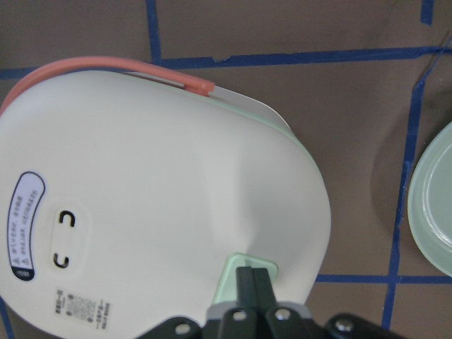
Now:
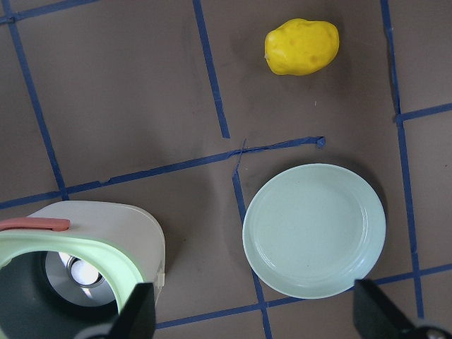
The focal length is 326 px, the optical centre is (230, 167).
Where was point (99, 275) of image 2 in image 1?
hidden
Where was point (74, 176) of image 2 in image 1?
[178, 43]
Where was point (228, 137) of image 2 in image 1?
[429, 22]
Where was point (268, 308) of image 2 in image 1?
[398, 285]
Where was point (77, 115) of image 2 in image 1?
out of view
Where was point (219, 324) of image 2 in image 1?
[327, 292]
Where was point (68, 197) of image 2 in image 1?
hidden
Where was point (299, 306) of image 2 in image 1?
[441, 291]
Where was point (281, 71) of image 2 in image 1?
out of view
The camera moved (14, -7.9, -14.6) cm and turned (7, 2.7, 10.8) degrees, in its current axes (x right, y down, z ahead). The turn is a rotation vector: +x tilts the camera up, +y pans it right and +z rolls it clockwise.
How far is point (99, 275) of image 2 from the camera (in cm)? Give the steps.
Same point in image 1: hidden, so can't triangulate
Estimated depth: about 42.1 cm
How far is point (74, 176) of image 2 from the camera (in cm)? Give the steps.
Same point in image 1: (178, 43)
Lens distortion: small
Corrected for the turn = (178, 43) rotated by (-7, -2.7, -10.8) degrees = (146, 98)
Disparity in y = 98 - 176 = -78 px
Pixels from centre = 98 - 167 = -69 px
Depth = (focal length * move down - pixels from centre * move ahead) / disparity = (326 * (-7.9) - (-69) * (-14.6)) / (-78) = (-2575.4 - 1007.4) / (-78) = -3582.8 / (-78) = 45.9 cm
